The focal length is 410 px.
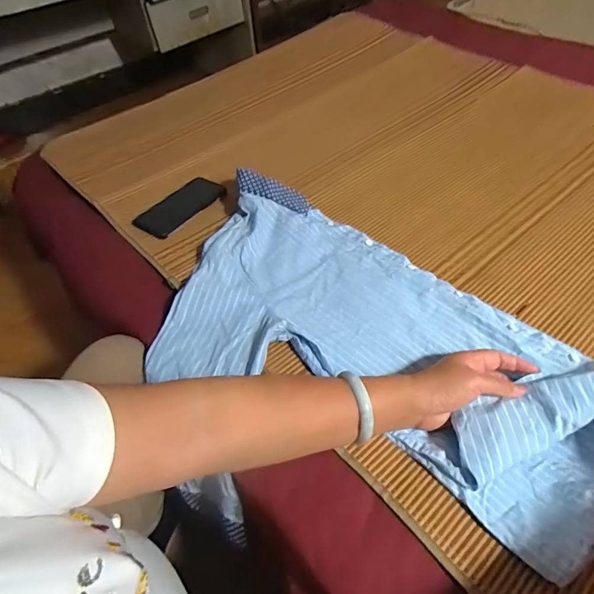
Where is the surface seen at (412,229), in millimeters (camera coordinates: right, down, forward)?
(189, -111, 669)

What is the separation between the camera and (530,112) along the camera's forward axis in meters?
0.85

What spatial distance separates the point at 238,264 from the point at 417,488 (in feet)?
1.24

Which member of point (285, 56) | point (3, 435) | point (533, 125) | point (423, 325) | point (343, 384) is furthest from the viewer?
point (285, 56)

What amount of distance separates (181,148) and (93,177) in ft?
0.59

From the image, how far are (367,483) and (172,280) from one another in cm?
37.9

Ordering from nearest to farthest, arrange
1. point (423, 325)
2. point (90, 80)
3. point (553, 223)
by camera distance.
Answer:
1. point (423, 325)
2. point (553, 223)
3. point (90, 80)

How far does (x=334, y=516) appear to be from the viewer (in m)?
0.42

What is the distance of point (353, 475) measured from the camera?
0.43 metres

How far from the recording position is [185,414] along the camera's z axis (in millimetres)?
341

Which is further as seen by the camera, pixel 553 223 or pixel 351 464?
pixel 553 223

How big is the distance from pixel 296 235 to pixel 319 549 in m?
0.42

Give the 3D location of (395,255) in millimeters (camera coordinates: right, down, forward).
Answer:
(147, -61, 611)

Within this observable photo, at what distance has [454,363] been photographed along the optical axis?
444 mm

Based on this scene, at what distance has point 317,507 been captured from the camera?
43.0 cm

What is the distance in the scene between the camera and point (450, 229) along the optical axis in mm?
660

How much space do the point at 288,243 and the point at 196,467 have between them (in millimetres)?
379

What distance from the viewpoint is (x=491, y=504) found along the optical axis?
1.323 feet

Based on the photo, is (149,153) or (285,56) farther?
(285,56)

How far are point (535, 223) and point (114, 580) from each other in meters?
0.69

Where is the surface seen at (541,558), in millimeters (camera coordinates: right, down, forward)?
(215, 230, 361)

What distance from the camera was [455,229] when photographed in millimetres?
656

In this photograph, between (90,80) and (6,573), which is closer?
(6,573)
